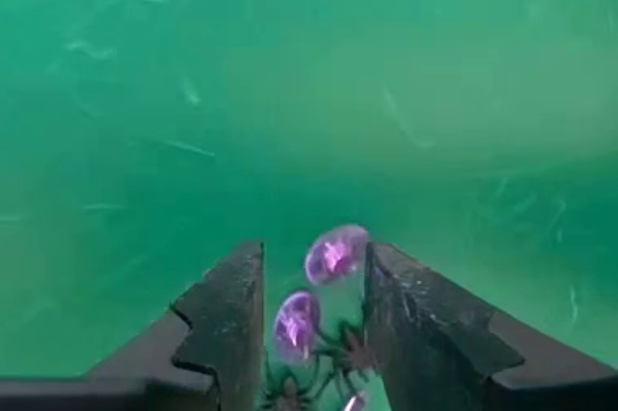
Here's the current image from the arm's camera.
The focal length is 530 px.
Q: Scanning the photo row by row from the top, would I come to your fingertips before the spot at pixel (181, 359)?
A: Yes.
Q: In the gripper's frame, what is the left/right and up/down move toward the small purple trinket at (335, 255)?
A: The gripper should go 0.9 cm right and 3.0 cm down.
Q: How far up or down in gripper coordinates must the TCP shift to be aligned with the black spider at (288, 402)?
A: The up/down move of the end effector in its own frame that lines it up with the black spider at (288, 402) is 7.7 cm down.
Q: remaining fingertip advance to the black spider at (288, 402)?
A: Still 4.6 cm.
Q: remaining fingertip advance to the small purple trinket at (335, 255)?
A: Still 6.2 cm.
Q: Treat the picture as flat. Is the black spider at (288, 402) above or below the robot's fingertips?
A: The black spider at (288, 402) appears below the robot's fingertips in the picture.
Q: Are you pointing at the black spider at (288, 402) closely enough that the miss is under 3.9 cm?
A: no
